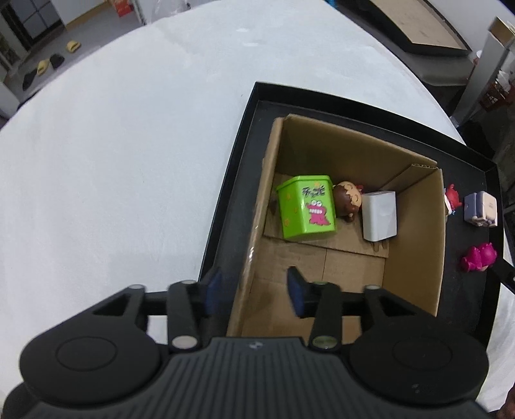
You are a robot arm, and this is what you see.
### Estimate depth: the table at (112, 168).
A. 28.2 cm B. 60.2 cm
A. 28.2 cm

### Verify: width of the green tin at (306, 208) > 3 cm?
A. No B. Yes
B. Yes

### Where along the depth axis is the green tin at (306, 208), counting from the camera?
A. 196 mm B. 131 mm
A. 196 mm

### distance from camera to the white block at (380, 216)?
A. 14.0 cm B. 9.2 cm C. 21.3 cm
C. 21.3 cm

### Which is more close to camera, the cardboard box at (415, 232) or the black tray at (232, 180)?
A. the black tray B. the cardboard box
B. the cardboard box

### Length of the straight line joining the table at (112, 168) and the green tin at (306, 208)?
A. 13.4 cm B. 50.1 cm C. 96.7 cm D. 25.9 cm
D. 25.9 cm

